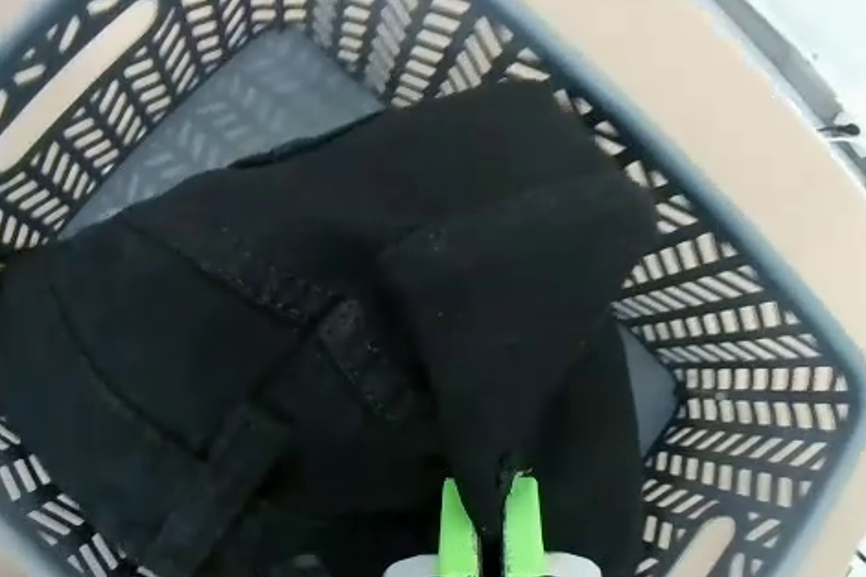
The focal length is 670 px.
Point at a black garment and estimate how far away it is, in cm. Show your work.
Location: (253, 367)
Endpoints: (300, 143), (312, 550)
Apparent size = sqrt((312 - 300)^2 + (550 - 143)^2) = 407 px
Actual size ≈ 10.2 cm
Depth = focal length * actual size / apparent size = 670 * 10.2 / 407 = 16.8 cm
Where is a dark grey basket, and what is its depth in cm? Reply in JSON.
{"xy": [282, 4], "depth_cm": 27.4}
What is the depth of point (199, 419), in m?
0.154
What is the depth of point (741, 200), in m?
0.357
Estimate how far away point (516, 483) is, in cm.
13.5
